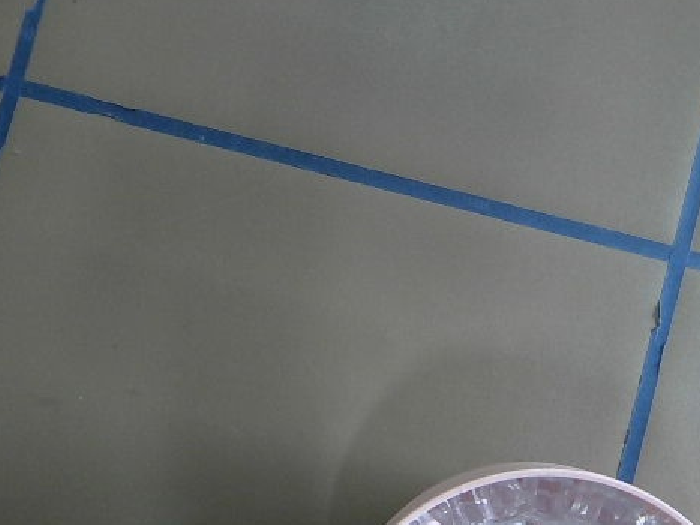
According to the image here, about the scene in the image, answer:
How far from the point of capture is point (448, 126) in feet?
1.338

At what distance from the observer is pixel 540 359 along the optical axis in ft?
1.336

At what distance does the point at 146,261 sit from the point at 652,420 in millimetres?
312

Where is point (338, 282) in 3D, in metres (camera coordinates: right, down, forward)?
(-0.007, 0.012, 0.409)

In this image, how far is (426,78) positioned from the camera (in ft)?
1.338

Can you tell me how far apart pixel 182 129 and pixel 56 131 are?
7.3cm

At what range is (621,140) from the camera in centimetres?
40.6

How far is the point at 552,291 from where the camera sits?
1.335ft

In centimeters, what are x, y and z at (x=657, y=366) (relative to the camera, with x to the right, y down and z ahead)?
(18.2, 6.2, 40.6)

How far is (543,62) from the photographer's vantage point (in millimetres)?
407

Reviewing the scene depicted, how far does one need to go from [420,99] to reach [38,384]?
0.913 ft

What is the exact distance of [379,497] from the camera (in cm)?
40.8

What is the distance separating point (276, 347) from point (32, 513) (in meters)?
0.170

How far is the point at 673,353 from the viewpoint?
1.332 ft

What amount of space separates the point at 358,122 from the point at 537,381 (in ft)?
0.610

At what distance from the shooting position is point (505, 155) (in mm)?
407

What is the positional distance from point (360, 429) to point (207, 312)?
11.3cm

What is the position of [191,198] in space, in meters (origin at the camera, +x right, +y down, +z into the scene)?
(-0.093, -0.038, 0.410)
